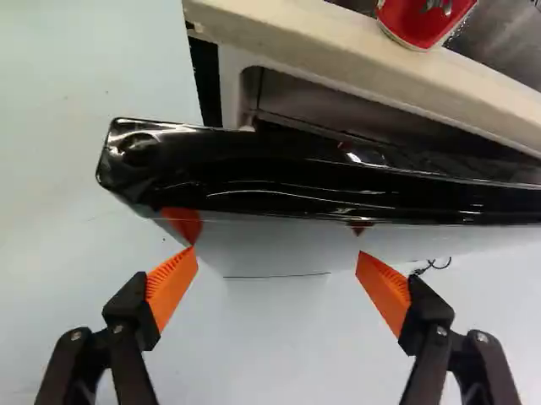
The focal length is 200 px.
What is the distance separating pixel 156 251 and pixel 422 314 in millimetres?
859

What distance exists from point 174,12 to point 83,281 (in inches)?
65.54

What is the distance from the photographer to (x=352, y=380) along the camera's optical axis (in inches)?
30.61

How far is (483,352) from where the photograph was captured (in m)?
0.092

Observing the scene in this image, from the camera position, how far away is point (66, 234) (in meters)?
0.723

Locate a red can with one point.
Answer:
(423, 18)

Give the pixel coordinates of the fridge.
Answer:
(338, 38)

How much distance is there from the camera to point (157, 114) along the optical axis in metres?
0.989

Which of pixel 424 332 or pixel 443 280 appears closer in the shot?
pixel 424 332

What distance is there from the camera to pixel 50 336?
61.0 centimetres

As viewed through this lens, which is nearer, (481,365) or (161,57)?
(481,365)

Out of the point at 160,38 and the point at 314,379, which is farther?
the point at 160,38

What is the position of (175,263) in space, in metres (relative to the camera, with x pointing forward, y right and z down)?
(0.151, -0.077, 0.039)

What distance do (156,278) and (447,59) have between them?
0.278 m

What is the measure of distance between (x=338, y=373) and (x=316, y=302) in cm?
26.4

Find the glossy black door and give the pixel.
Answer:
[295,172]

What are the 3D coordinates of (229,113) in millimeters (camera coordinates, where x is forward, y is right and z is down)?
(227, -56, -110)

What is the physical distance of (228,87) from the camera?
19.1 cm

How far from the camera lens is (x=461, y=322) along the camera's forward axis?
0.954m

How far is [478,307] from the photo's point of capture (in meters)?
0.999
